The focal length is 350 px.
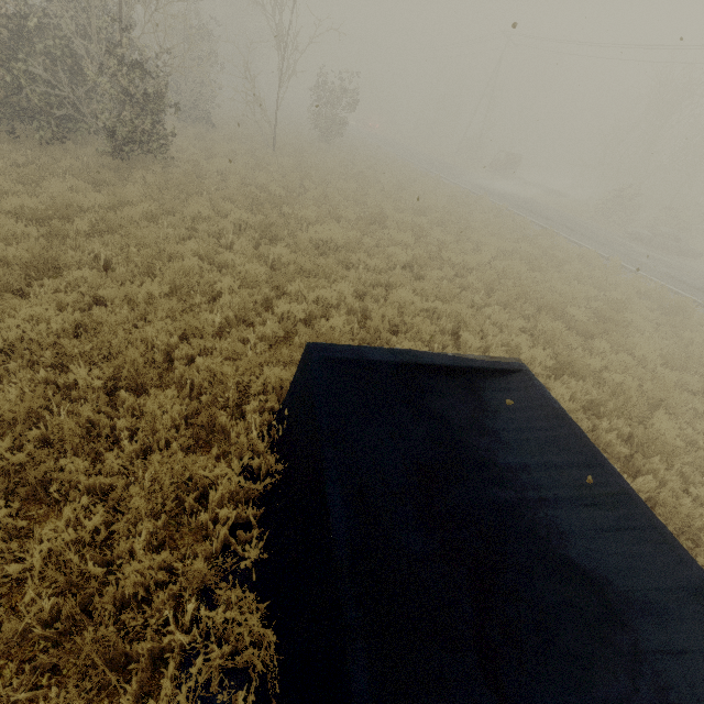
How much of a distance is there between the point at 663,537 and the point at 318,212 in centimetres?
1054

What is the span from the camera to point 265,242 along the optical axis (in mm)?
9305

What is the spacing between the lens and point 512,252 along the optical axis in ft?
46.2

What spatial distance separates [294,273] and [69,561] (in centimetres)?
617

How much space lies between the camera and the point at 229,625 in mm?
2691

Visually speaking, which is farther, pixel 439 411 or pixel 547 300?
pixel 547 300

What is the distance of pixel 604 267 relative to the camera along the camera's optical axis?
565 inches

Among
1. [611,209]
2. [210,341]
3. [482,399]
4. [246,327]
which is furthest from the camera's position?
[611,209]

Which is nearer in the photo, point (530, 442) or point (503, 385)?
point (530, 442)

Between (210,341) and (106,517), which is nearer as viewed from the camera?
(106,517)

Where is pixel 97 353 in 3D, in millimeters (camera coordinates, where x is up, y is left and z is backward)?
(-23, 3479, -4809)

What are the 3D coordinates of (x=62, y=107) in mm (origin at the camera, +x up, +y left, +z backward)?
(8088, 9579, -11633)

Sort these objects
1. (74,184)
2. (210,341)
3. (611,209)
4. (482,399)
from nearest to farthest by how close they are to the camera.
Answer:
(482,399) → (210,341) → (74,184) → (611,209)

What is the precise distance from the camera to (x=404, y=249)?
1121 centimetres

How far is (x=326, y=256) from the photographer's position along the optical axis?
936cm

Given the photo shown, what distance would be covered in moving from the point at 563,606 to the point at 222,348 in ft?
15.9

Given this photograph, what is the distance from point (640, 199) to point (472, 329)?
96.5 ft

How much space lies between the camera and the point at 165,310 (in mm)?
5426

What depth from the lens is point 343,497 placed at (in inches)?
98.9

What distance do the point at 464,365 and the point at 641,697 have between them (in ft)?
9.44

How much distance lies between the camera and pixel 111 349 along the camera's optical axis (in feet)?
16.7

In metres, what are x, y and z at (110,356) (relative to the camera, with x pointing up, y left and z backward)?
(-0.07, 3.29, -4.79)

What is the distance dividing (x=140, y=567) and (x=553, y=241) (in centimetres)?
1837
